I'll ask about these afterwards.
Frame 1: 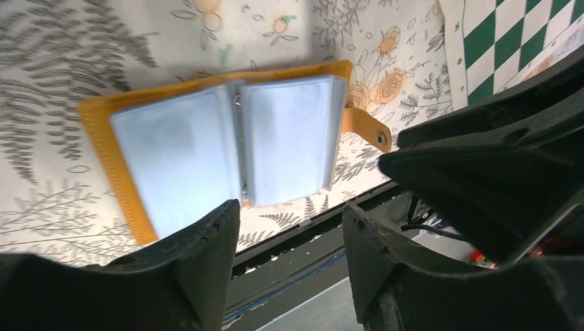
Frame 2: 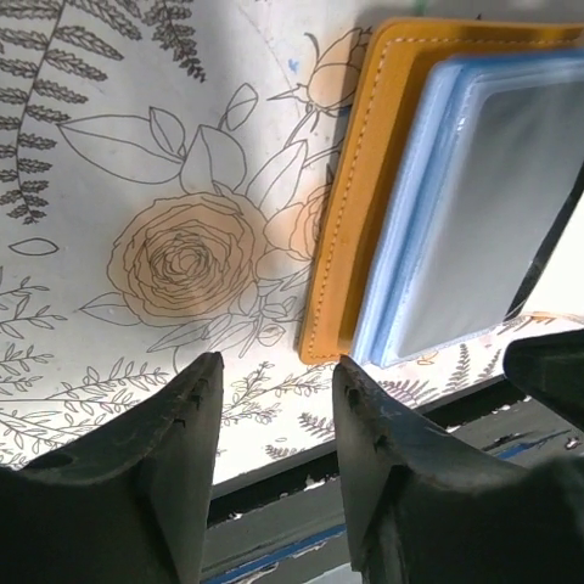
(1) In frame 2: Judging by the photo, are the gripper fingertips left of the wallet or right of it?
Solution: left
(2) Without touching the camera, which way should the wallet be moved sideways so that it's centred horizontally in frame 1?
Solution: right
